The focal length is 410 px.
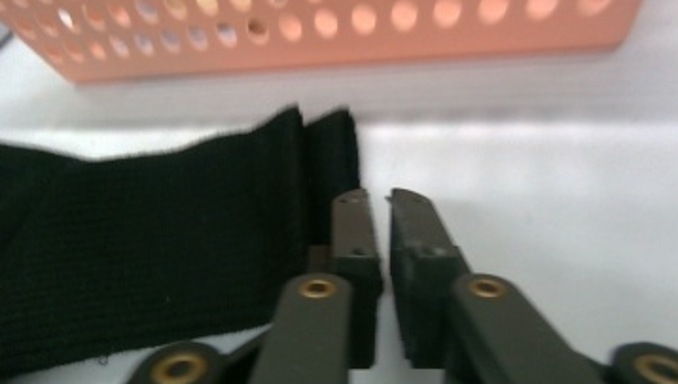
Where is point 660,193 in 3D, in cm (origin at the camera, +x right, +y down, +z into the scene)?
(8.6, 0.1, 10.8)

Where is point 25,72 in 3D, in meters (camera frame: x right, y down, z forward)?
(-0.194, -0.074, 0.259)

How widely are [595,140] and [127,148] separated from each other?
0.184 m

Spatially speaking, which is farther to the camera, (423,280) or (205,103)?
(205,103)

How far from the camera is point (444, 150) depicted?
0.136 metres

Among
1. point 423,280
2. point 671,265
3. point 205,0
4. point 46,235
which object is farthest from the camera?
point 205,0

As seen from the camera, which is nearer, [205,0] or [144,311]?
[144,311]

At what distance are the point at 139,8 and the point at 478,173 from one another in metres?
0.150

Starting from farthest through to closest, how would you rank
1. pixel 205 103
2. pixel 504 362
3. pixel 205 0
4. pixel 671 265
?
pixel 205 103 > pixel 205 0 > pixel 671 265 > pixel 504 362

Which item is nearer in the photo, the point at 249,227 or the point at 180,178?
the point at 249,227

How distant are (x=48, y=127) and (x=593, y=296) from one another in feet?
0.821

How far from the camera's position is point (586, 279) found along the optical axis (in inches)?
3.99

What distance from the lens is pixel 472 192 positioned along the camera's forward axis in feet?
0.409

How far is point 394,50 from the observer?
6.29 inches

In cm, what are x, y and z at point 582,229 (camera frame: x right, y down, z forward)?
(6.5, 1.0, 10.9)

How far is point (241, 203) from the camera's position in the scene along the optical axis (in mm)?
131

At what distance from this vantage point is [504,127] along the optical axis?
0.135 meters

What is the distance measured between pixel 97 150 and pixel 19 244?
6.4cm

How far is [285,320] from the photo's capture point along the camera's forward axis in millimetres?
63

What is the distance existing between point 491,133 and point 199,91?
133mm

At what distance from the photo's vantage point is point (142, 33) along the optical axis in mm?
183

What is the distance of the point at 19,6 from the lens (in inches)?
7.31

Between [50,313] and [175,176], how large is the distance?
0.057 m
